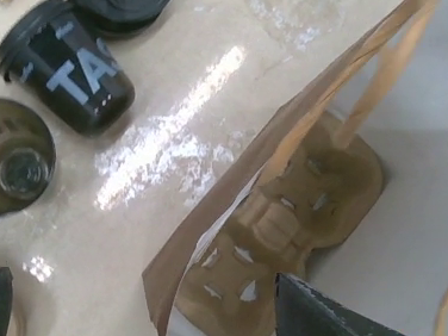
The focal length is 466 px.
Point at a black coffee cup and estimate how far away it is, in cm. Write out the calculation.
Pixel: (69, 77)
Opposite edges: (18, 21), (115, 118)
Span in pixels = sqrt((115 - 18)^2 + (118 - 21)^2) = 137 px
Real span: about 10.5 cm
Depth = focal length * real span / span in pixels = 466 * 10.5 / 137 = 35.7 cm
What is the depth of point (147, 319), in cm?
42.6
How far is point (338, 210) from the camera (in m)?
0.41
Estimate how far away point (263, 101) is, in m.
0.45
